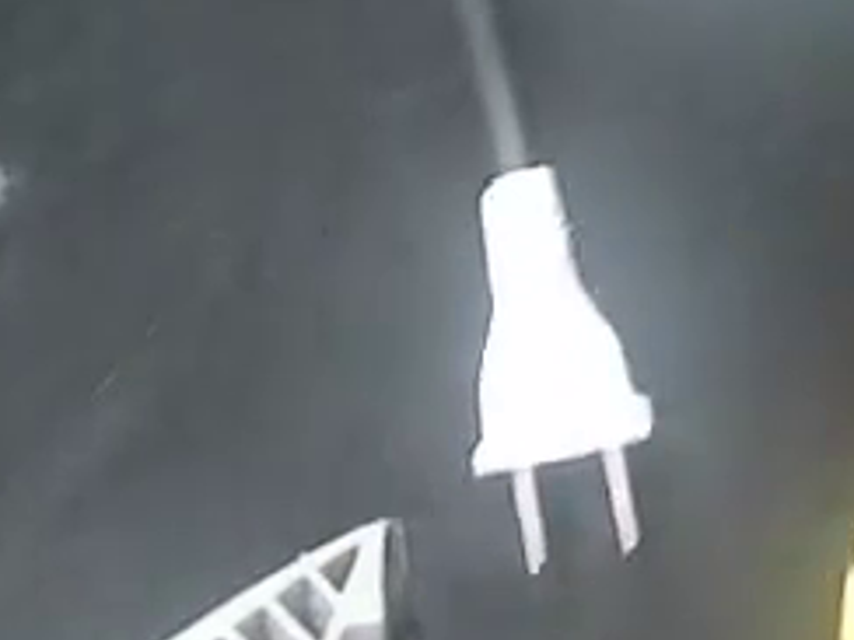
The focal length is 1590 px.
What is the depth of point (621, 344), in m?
0.220
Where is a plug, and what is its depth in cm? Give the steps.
Location: (561, 400)
Endpoints: (480, 367), (627, 371)
Span in the image = √((627 − 480)² + (371 − 367)²) = 147 px
Actual span ≈ 2.0 cm
Depth = focal length × actual span ÷ span in the image = 1590 × 2.0 ÷ 147 = 21.6 cm
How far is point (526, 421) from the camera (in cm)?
21.4
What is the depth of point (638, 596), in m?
0.221
